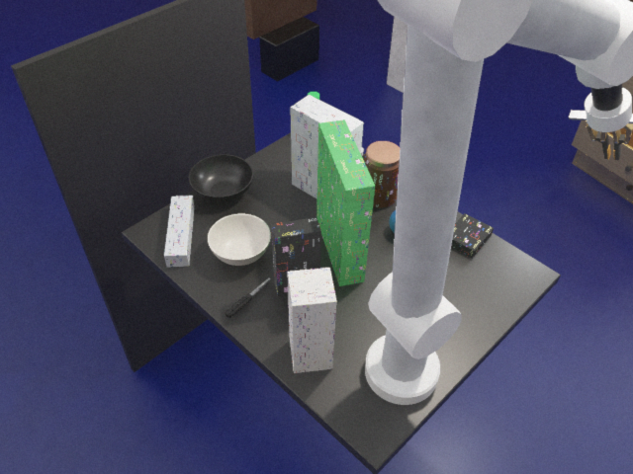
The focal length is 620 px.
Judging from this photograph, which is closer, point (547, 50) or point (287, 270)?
point (547, 50)

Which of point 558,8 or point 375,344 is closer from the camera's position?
point 558,8

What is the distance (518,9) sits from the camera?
580mm

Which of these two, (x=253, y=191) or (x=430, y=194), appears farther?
(x=253, y=191)

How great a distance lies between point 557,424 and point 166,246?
4.975 feet

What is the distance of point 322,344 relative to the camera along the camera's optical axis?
1.107 metres

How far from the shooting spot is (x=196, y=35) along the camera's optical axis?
5.267ft

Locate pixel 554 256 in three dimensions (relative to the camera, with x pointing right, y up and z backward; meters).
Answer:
(1.016, -0.083, -2.627)

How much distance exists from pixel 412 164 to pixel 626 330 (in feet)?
6.605

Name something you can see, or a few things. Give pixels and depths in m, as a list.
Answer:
- box [179,231]: 1.363 m

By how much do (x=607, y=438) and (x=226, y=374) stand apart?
4.356 feet

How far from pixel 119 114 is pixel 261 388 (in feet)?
3.593

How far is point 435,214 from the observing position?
0.785 m

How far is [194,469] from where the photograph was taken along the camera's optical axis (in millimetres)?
1981

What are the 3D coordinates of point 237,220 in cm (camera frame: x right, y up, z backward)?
(-17.7, 3.7, -138.6)

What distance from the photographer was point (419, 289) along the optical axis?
91.1 cm

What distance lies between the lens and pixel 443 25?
1.808 ft

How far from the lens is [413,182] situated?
0.753 m
